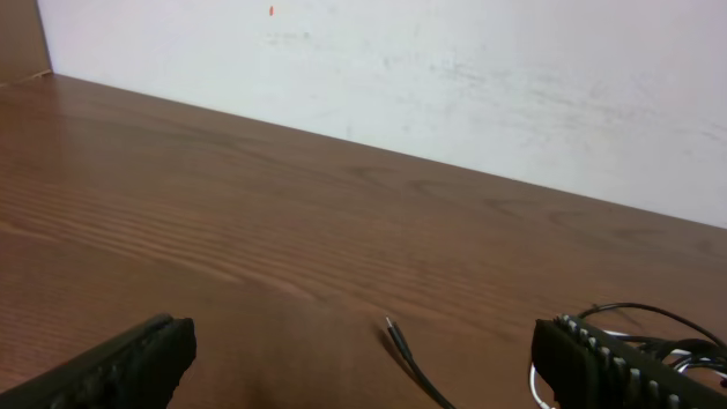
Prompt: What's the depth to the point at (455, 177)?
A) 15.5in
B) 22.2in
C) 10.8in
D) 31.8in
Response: B

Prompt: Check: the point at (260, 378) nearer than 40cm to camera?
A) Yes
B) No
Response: A

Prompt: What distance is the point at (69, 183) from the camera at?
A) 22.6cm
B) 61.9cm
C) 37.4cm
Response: C

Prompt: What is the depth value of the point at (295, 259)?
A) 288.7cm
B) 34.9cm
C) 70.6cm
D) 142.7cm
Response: B

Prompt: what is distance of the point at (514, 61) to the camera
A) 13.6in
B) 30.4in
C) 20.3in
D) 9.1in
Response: C

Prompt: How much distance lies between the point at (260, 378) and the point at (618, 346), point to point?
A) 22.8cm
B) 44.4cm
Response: A

